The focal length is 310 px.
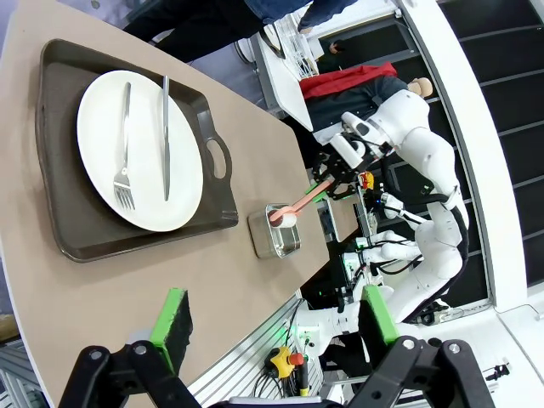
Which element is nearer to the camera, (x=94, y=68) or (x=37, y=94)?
(x=37, y=94)

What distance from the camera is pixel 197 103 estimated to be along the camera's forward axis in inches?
23.68

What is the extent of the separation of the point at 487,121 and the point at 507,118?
1.228ft

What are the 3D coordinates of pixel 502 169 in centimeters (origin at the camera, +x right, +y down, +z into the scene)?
(339.6, -57.4, 361.3)

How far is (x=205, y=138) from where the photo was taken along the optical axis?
0.614 m

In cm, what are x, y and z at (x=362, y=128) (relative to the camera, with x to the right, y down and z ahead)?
(19.5, -17.0, 62.5)

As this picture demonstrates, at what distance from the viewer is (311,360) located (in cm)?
112.4

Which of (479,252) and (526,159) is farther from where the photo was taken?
(479,252)

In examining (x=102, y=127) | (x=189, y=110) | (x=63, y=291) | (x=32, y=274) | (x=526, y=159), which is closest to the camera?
(x=32, y=274)

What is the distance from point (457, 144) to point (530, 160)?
4.099 ft

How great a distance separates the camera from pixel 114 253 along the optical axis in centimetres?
32.5

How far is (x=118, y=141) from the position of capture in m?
0.389

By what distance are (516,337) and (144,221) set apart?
4407 mm

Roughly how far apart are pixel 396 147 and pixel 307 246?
1.644ft

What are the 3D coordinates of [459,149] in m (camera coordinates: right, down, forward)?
(2.862, -0.905, 4.042)

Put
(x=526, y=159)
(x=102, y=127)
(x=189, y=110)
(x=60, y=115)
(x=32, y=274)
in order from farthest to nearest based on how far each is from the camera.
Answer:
(x=526, y=159)
(x=189, y=110)
(x=102, y=127)
(x=60, y=115)
(x=32, y=274)

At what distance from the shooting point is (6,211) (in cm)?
22.7

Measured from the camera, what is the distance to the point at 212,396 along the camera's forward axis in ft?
2.004

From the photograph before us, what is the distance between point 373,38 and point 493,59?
204.1 cm

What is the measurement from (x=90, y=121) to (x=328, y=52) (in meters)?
5.220

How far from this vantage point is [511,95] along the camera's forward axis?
3.442 metres

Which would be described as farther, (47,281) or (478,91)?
(478,91)

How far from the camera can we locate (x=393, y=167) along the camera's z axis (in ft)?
15.866
